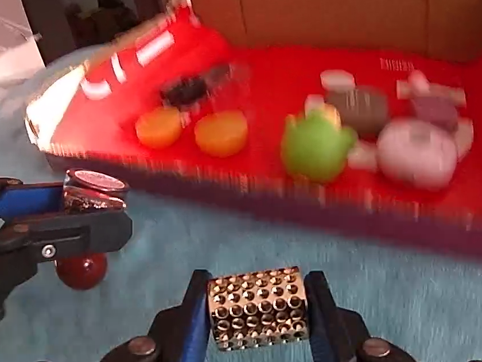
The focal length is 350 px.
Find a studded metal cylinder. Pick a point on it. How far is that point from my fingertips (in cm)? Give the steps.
Where the fingertips would meet: at (259, 289), depth: about 12.9 cm
Studded metal cylinder: at (260, 308), depth: about 10.3 cm
Forward = object depth - fingertip depth = 10.3 - 12.9 = -2.6 cm
Right of the fingertips: about 0.0 cm
Down from the fingertips: about -0.1 cm
Total distance = sqrt(forward^2 + right^2 + down^2) = sqrt((-2.6)^2 + 0.0^2 + (-0.1)^2) = 2.6 cm
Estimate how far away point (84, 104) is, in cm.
27.9
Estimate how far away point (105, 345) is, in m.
0.153
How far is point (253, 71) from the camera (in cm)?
34.5
